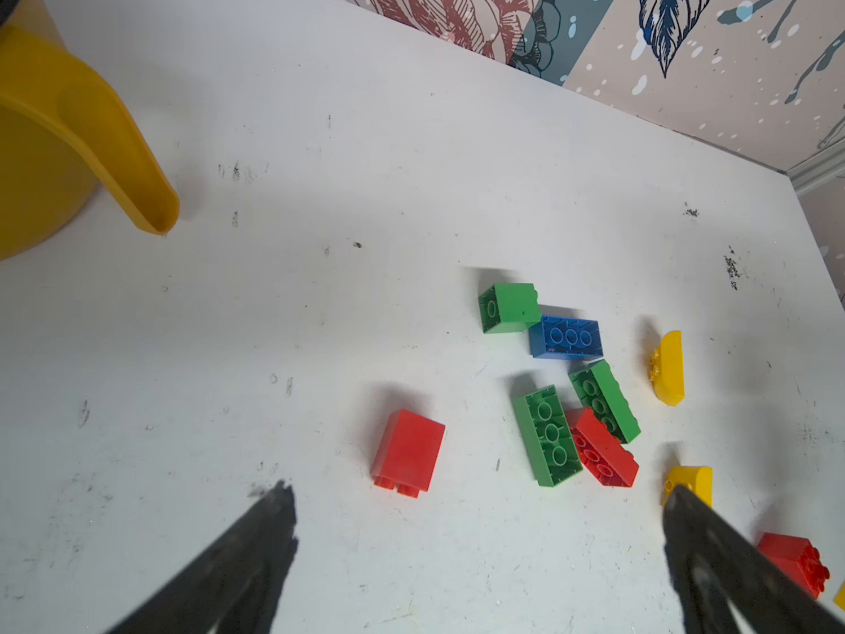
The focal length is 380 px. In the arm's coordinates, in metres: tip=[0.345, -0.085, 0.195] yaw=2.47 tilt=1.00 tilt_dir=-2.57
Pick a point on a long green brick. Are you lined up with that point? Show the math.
Long green brick: pixel (541, 416)
Spot straight below the gripper: (353, 493)
Gap right in the picture ≈ 0.138 m
Gap up in the picture ≈ 0.050 m
Picture right, in the arm's axes = (cos(yaw), sin(yaw)) = (cos(2.47), sin(2.47)) = (-0.783, 0.622)
Picture up, in the arm's axes = (-sin(yaw), cos(yaw)) = (-0.622, -0.783)
Move = gap right × picture right + gap up × picture up = 0.138 × (-0.783, 0.622) + 0.050 × (-0.622, -0.783) = (-0.139, 0.047) m
New position = tip + move = (0.345, -0.085) + (-0.139, 0.047) = (0.206, -0.038) m
Length of the move = √((-0.139)² + 0.047²) = 0.147 m
Lined up (within 0.02 m)? 0.147 ≥ 0.02, so no
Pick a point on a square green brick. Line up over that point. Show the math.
Square green brick: pixel (511, 301)
Spot straight below the gripper: (353, 493)
Gap right in the picture ≈ 0.101 m
Gap up in the picture ≈ 0.129 m
Picture right, in the arm's axes = (cos(yaw), sin(yaw)) = (cos(2.47), sin(2.47)) = (-0.783, 0.622)
Picture up, in the arm's axes = (-sin(yaw), cos(yaw)) = (-0.622, -0.783)
Move = gap right × picture right + gap up × picture up = 0.101 × (-0.783, 0.622) + 0.129 × (-0.622, -0.783) = (-0.159, -0.038) m
New position = tip + move = (0.345, -0.085) + (-0.159, -0.038) = (0.186, -0.123) m
Length of the move = √((-0.159)² + (-0.038)²) = 0.163 m
Lined up to begin with (within 0.02 m)? 0.163 ≥ 0.02, so no
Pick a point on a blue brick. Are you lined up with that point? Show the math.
Blue brick: pixel (563, 339)
Spot straight below the gripper: (353, 493)
Gap right in the picture ≈ 0.161 m
Gap up in the picture ≈ 0.111 m
Picture right, in the arm's axes = (cos(yaw), sin(yaw)) = (cos(2.47), sin(2.47)) = (-0.783, 0.622)
Picture up, in the arm's axes = (-sin(yaw), cos(yaw)) = (-0.622, -0.783)
Move = gap right × picture right + gap up × picture up = 0.161 × (-0.783, 0.622) + 0.111 × (-0.622, -0.783) = (-0.195, 0.013) m
New position = tip + move = (0.345, -0.085) + (-0.195, 0.013) = (0.150, -0.072) m
Length of the move = √((-0.195)² + 0.013²) = 0.195 m
Lined up (within 0.02 m)? 0.195 ≥ 0.02, so no
